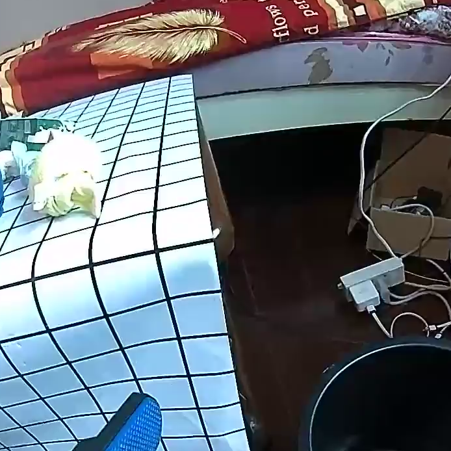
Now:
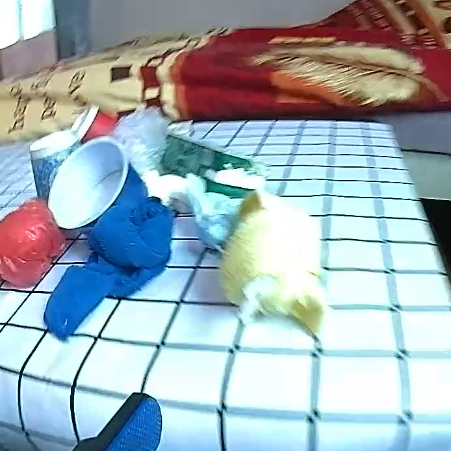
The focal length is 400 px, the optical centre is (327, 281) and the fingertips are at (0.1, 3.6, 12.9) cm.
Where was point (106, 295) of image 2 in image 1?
out of view
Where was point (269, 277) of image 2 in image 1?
[53, 179]
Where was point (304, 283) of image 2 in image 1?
[80, 179]
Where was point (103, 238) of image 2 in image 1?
out of view
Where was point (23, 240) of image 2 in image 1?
out of view
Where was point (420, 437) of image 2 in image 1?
[171, 264]
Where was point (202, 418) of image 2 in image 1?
[21, 291]
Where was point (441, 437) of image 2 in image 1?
[188, 260]
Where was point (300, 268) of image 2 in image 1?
[77, 170]
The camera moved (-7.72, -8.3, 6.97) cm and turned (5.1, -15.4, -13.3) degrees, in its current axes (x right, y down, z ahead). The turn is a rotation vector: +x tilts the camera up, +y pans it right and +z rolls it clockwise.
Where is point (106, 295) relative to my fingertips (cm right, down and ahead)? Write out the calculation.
Same point in image 1: out of view, so can't triangulate
Depth ≈ 23.9 cm
Right of the camera ≈ -14.9 cm
Down from the camera ≈ 0.9 cm
From the fingertips = (right, down, depth) - fingertips = (-14.9, 0.9, 23.9) - (0.1, 3.6, 12.9) = (-15.0, -2.7, 11.0) cm
Is that point where the fingertips would close? no
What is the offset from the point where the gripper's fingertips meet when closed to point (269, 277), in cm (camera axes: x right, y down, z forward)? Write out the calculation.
Same point in image 1: (53, 179)
Lens distortion: too large to triangulate
Depth ≈ 20.7 cm
Right of the camera = (x - centre x) * depth / focal length = (269 - 327) * 20.7 / 400 = -3.0 cm
Down from the camera = (y - centre y) * depth / focal length = (277 - 281) * 20.7 / 400 = -0.2 cm
From the fingertips = (right, down, depth) - fingertips = (-3.0, -0.2, 20.7) - (0.1, 3.6, 12.9) = (-3.1, -3.8, 7.8) cm
Is that point where the fingertips would close? no
